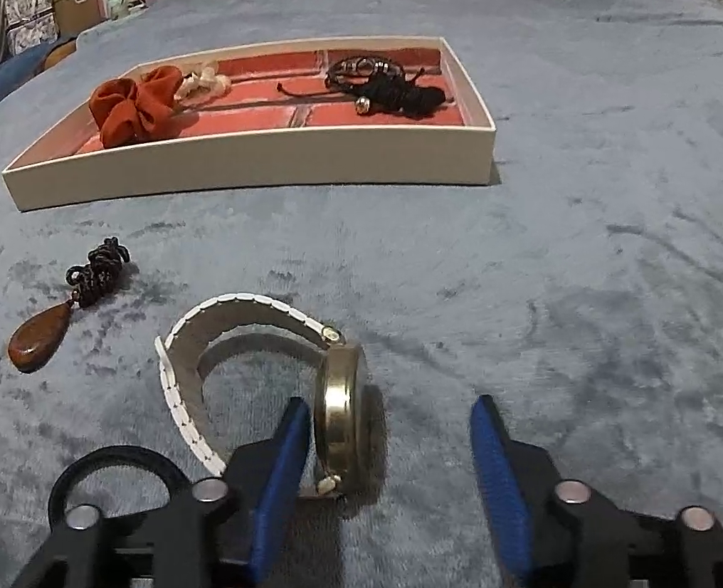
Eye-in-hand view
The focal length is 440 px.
Estimate the camera's range to the white-strapped watch located at [343, 408].
0.111 m
Would pixel [640, 427] be farther from the viewpoint than pixel [427, 119]?
no
depth of the rust scrunchie located at [136, 105]
0.278 m
Where along the depth axis is pixel [161, 88], counting from the camera?
0.283 m
How much distance separates the camera from pixel [445, 28]?
0.551 m
which one closer to camera, pixel [374, 418] or pixel [262, 450]?
pixel [262, 450]
What's the camera depth reading for pixel [45, 523]?
0.108 m
What is the distance between the rust scrunchie located at [136, 105] and the white-strapped watch located at [343, 408], measured point to point?
0.290 m
